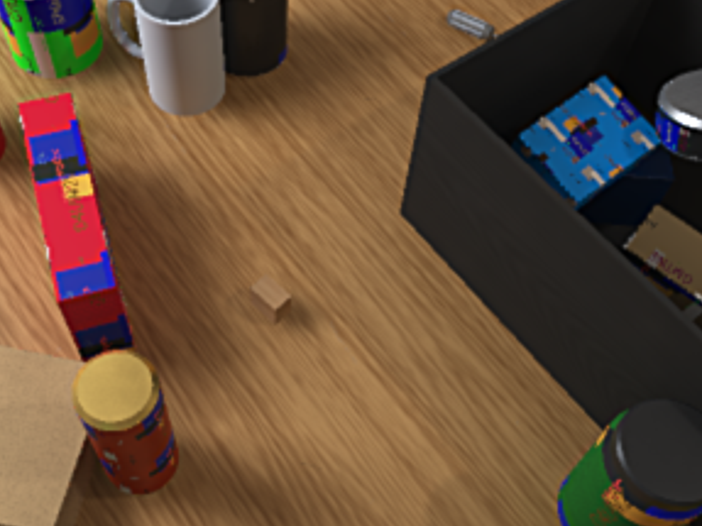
Please compute the straight-line distance between the point at (223, 57) and the box located at (74, 228). Use centimeters. Tell me briefly.
Answer: Around 26.8 centimetres, point to point.
Looking at this photo, would you say the point at (443, 101) is nearer to the camera than the point at (632, 495)? Yes or no?
Answer: No
What depth does the camera see the box located at (74, 228) at, in centimeters? Answer in a sentence.
Answer: I'd estimate 64.6 centimetres.
Which is closer to where the photo was taken from, the point at (223, 57) or the point at (602, 414)? Answer in a sentence.
Answer: The point at (602, 414) is in front.
Find the depth of the point at (683, 360). Use centimeters. Tell me briefly.
Answer: About 57.9 centimetres from the camera.
